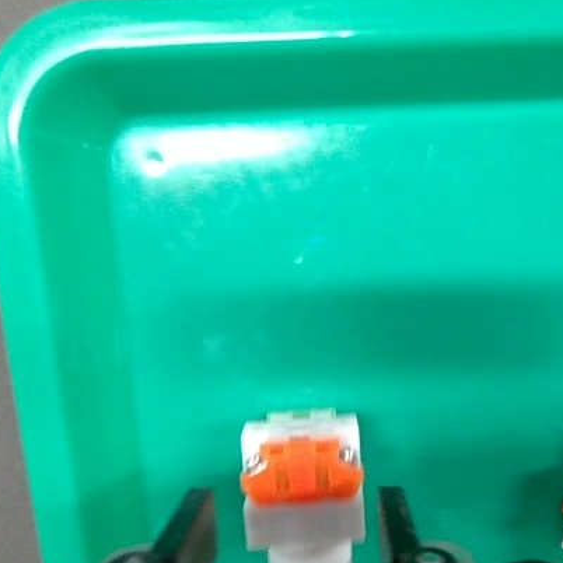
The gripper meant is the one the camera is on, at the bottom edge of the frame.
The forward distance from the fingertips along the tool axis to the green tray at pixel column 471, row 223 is 2.0cm.
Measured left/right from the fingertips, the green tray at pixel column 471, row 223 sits 5.6cm right.
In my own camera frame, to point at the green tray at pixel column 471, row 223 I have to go up.
